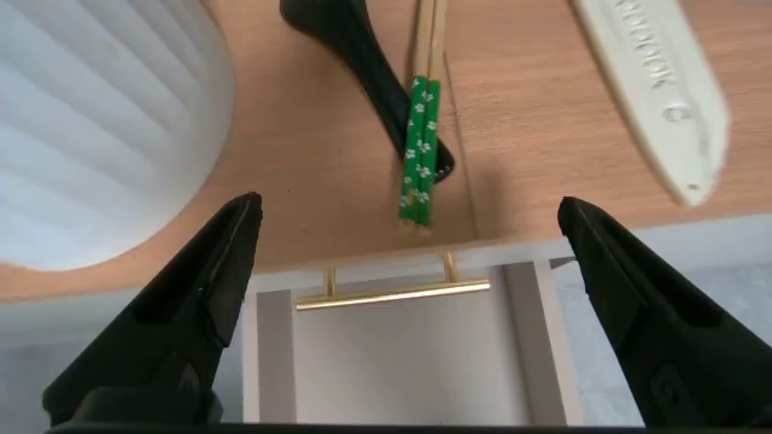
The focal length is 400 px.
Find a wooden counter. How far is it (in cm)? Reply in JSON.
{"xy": [519, 145], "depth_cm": 21.1}
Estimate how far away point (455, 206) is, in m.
0.203
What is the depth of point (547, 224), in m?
0.198
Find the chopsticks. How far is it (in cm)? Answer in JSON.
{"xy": [422, 133], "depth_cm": 19.5}
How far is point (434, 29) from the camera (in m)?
0.213
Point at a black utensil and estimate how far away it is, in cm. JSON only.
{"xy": [362, 60], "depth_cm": 20.4}
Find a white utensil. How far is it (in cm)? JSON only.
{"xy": [658, 84], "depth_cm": 20.8}
